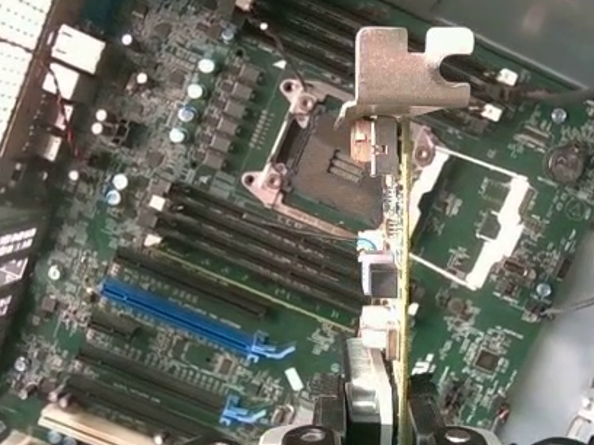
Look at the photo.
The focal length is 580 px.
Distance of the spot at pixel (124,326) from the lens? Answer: approx. 33.6 cm
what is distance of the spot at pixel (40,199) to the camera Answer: approx. 32.9 cm
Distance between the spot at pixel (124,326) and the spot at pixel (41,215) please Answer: approx. 7.6 cm
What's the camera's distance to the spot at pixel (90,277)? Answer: approx. 33.7 cm
